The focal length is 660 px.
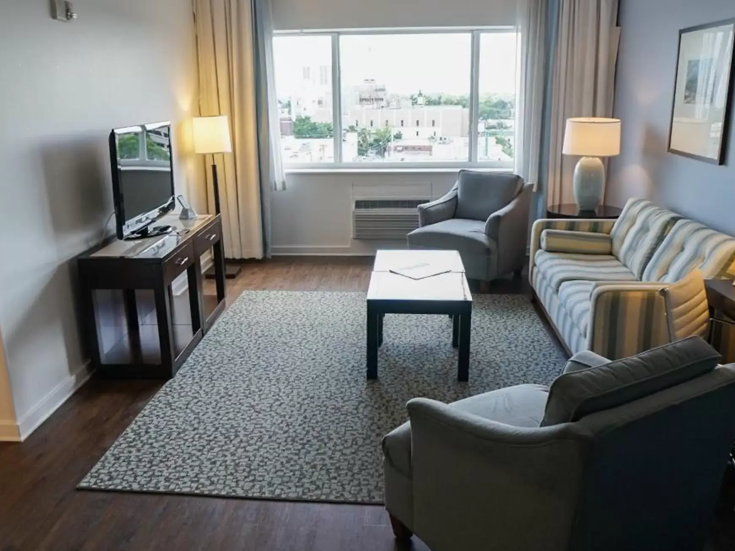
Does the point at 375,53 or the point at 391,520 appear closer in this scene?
the point at 391,520

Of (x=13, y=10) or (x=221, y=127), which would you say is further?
(x=221, y=127)

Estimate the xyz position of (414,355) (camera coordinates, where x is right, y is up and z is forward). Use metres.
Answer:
(0.28, -0.47, 3.88)

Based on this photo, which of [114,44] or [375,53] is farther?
[375,53]

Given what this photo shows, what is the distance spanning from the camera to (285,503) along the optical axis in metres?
2.52

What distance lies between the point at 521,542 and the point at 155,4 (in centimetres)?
454

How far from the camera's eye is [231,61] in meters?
5.69

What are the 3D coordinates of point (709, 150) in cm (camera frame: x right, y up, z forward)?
(197, 72, 380)

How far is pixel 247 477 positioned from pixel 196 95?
4.01 m

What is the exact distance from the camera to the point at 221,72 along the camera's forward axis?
571 centimetres

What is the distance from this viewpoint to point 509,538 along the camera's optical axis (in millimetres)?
1725

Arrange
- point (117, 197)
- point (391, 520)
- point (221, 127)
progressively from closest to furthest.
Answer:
point (391, 520) → point (117, 197) → point (221, 127)

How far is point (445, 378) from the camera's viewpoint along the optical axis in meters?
3.55

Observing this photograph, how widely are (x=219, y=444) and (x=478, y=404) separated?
126cm

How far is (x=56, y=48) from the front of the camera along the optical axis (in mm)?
3412

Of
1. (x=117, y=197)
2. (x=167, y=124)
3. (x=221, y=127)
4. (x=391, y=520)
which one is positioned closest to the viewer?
(x=391, y=520)

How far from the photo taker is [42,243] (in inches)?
129

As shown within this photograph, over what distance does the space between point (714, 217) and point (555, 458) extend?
2.82 m

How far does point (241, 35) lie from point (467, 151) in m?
2.23

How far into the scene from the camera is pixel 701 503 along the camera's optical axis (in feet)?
6.13

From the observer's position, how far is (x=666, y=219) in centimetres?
390

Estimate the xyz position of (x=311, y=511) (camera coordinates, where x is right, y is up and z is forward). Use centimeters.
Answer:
(-21, -89, 246)

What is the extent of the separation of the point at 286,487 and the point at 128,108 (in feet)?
9.45
